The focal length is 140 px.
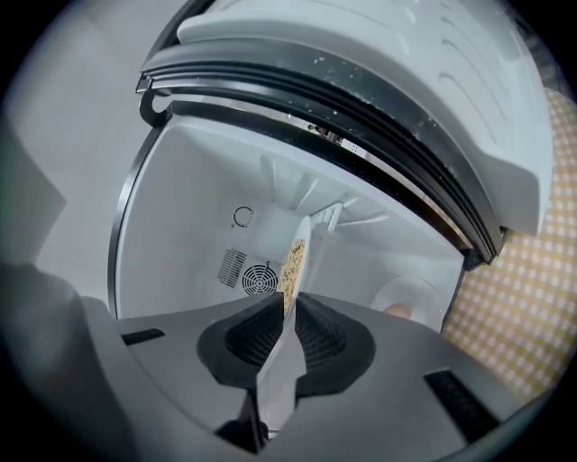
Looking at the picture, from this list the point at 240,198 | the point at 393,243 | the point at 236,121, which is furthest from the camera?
the point at 240,198

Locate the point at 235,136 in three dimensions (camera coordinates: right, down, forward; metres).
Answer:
(-0.045, -0.075, 0.096)

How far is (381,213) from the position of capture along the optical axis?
0.121 metres

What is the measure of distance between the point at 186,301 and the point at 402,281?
1.442ft

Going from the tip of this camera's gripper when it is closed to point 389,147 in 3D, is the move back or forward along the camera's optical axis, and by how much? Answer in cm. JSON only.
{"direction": "back", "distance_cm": 4.4}

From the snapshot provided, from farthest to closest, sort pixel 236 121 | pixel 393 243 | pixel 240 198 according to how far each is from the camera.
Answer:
pixel 240 198 > pixel 393 243 > pixel 236 121

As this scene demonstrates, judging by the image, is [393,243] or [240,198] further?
[240,198]

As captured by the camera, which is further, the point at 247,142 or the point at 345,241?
the point at 345,241

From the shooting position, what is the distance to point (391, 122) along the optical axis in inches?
1.93

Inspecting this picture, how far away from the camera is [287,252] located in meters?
0.299

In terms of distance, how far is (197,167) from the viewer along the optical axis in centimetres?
14.7

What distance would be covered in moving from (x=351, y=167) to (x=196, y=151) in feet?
0.535

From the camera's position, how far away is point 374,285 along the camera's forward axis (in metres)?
0.287

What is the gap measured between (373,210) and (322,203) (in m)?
0.062

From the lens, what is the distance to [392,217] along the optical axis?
11.9 centimetres

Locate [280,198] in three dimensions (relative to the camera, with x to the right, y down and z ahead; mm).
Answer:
(-15, -48, 220)

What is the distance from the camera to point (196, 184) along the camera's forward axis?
6.43 inches

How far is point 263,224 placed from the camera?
30.0cm

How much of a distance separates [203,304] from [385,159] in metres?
0.421

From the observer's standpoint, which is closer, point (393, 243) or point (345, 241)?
point (393, 243)

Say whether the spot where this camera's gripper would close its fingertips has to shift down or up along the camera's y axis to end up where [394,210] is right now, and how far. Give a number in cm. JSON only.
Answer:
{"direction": "up", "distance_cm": 6.9}

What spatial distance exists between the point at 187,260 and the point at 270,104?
26.4 centimetres

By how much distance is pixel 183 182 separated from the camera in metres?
0.139

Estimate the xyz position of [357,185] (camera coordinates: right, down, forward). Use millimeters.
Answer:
(56, -35, 104)

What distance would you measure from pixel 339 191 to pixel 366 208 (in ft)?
0.118

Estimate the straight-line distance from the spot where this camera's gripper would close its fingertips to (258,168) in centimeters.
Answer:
12.2

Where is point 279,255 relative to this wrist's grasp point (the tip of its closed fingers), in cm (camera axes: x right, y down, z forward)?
(-1.8, 1.0, 19.3)
